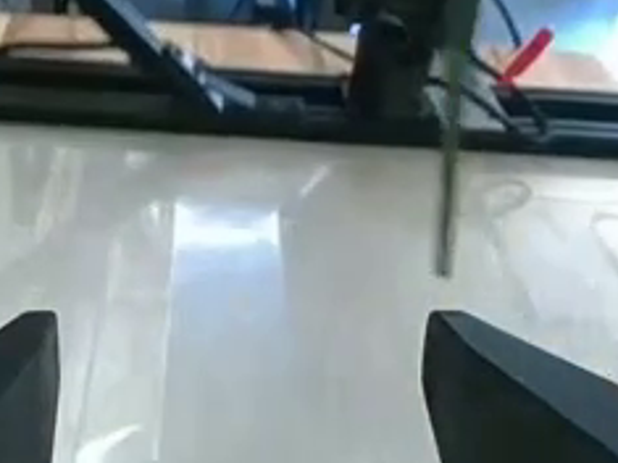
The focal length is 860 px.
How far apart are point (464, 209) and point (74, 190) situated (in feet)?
0.838

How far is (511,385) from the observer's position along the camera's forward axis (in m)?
0.089

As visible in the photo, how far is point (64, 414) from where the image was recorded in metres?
0.398

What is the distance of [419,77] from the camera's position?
618mm

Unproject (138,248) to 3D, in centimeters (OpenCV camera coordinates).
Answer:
(-10.3, 1.0, 50.3)

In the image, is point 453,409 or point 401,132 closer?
point 453,409

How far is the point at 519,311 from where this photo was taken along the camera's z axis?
0.512m

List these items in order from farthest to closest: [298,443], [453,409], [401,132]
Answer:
1. [401,132]
2. [298,443]
3. [453,409]

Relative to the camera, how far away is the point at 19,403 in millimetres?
81

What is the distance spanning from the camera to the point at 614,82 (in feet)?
2.492

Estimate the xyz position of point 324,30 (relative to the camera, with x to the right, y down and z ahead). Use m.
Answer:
(0.011, -0.168, 0.720)

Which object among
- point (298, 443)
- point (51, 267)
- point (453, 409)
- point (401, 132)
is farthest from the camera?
point (401, 132)

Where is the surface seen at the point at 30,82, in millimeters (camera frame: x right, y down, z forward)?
(-208, -111, 615)

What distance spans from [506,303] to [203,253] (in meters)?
0.177

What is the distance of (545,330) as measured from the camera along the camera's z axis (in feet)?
1.650

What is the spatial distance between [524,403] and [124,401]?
0.348m

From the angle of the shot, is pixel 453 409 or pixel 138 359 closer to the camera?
pixel 453 409

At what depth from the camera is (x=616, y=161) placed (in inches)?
26.12

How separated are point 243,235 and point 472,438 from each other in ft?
1.429

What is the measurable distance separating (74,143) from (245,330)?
0.683ft

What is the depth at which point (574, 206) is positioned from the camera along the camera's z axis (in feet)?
1.989

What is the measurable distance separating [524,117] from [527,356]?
59.9 centimetres

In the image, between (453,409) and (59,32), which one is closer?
(453,409)
